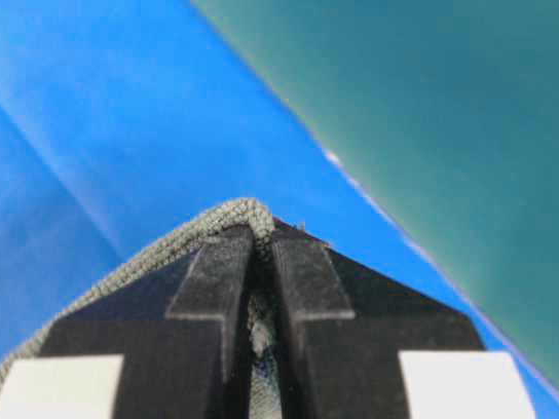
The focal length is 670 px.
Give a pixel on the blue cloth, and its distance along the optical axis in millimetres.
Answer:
(x=56, y=105), 418 mm
